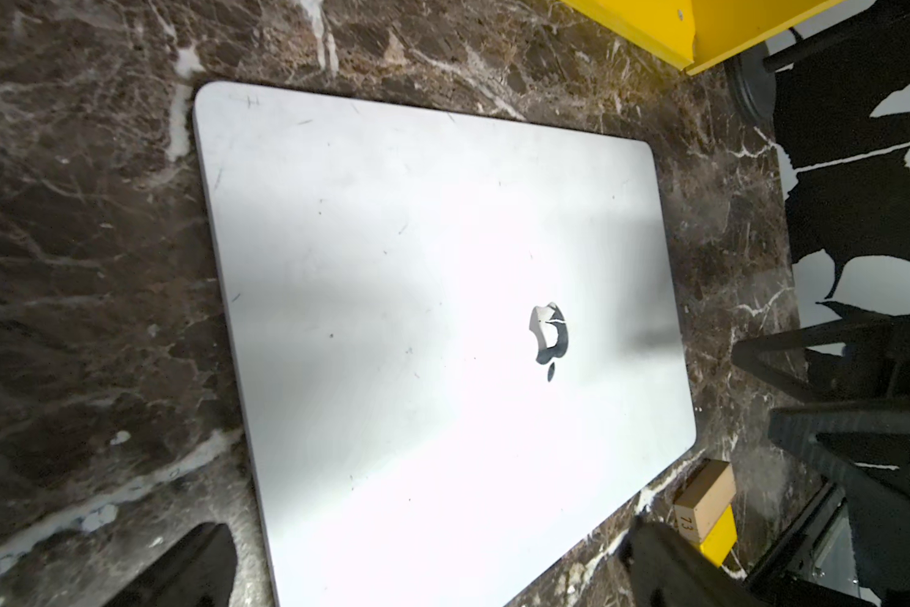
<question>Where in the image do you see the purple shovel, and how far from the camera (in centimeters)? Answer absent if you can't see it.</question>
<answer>absent</answer>
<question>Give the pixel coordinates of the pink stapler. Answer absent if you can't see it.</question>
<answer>absent</answer>
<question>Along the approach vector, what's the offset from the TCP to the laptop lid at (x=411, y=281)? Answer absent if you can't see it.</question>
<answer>10.1 cm</answer>
